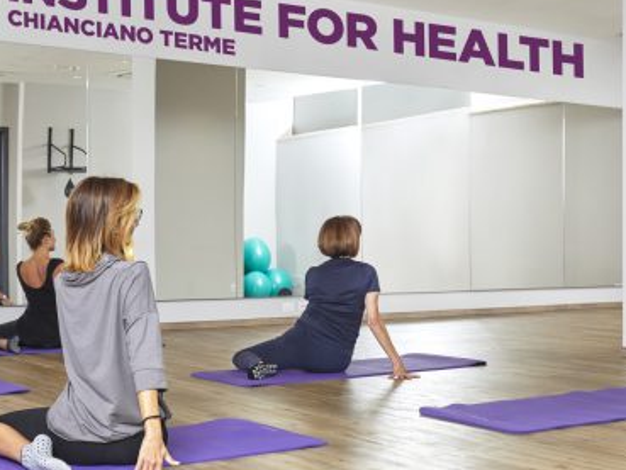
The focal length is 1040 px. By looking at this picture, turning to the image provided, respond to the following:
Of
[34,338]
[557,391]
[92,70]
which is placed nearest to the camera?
[557,391]

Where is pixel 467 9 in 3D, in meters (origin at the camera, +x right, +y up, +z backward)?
(1.46, 2.14, -9.90)

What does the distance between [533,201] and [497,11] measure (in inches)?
86.6

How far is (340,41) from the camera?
9.39 m

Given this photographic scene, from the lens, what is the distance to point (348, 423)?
411 cm

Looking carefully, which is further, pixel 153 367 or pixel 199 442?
pixel 199 442

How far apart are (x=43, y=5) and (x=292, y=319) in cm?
343

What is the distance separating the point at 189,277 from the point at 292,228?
147cm

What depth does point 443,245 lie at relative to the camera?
10646 millimetres

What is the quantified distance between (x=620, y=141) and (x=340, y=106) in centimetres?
355

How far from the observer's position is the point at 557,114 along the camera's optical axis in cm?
1111

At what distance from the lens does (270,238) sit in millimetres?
9543

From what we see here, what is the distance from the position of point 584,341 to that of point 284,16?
12.3 feet

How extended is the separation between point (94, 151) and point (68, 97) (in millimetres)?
464

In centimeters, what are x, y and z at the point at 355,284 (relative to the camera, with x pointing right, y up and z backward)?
(21, -24, -520)

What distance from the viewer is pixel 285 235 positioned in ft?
31.8

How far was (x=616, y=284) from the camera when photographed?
38.3 feet

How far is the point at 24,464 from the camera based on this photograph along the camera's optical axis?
9.99 ft

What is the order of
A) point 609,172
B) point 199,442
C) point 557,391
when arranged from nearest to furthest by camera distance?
1. point 199,442
2. point 557,391
3. point 609,172

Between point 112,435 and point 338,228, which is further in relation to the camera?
point 338,228

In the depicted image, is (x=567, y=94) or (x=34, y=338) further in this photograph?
(x=567, y=94)

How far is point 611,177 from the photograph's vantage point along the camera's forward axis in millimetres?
11512

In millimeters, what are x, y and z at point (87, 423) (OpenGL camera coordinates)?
(-658, -549, -3037)
